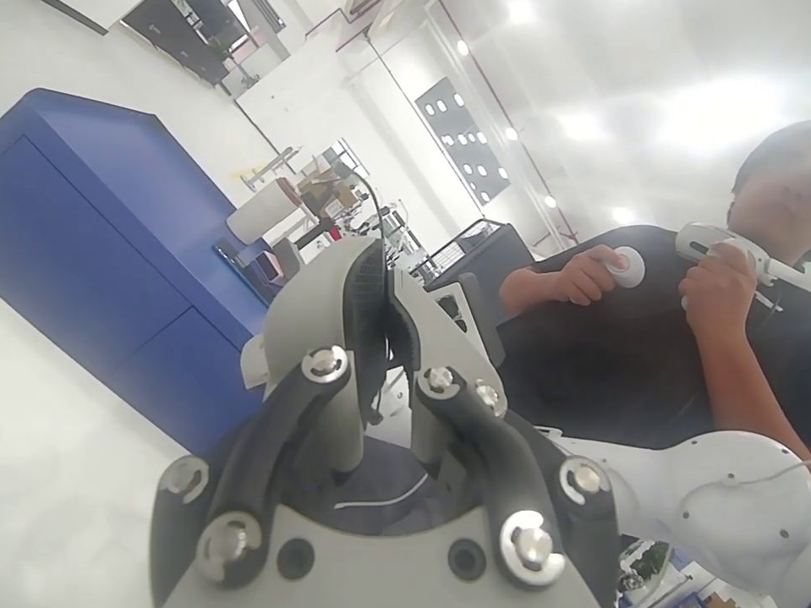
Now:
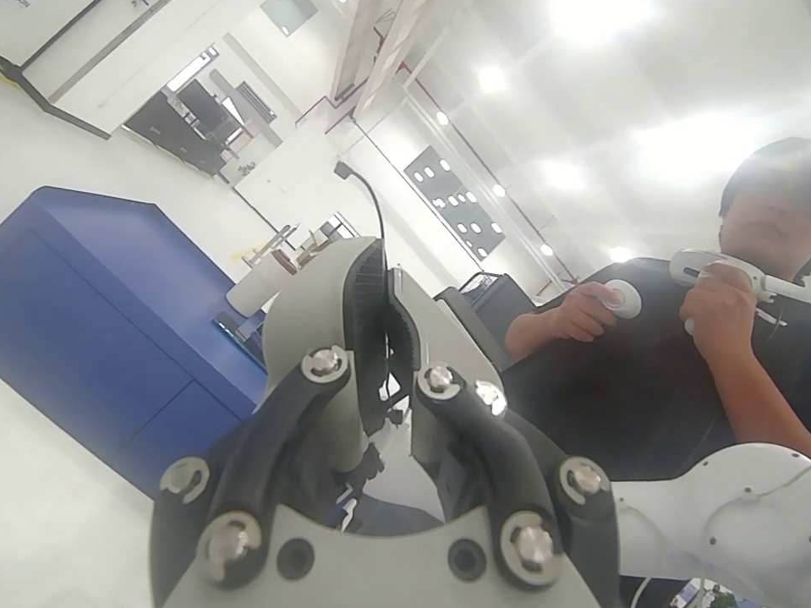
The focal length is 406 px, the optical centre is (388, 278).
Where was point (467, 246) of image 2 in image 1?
[470, 189]
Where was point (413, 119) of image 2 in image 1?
[432, 45]
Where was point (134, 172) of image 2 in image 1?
[130, 75]
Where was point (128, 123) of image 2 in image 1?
[126, 19]
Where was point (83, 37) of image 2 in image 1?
out of view
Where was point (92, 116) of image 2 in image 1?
[89, 8]
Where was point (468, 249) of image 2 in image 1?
[472, 191]
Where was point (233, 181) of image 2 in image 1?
[235, 93]
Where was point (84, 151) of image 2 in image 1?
[78, 47]
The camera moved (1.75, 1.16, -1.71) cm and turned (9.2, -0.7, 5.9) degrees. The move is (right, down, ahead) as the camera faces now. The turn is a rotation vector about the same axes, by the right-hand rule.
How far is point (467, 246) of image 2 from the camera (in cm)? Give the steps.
Match in image 1: (470, 189)
Lens distortion: small
With the camera's turn undone = (470, 189) rotated by (-9.2, 0.7, -5.9) degrees = (467, 247)
Parallax in y = 247 - 246 = 1 px, too small to triangulate
Depth by eye ≈ 768.3 cm
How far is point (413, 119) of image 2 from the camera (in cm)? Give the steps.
Match in image 1: (432, 45)
Lens distortion: small
With the camera's turn undone = (432, 45) rotated by (-9.2, 0.7, -5.9) degrees = (414, 122)
Parallax in y = 122 - 119 = 3 px, too small to triangulate
Depth by eye ≈ 758.3 cm
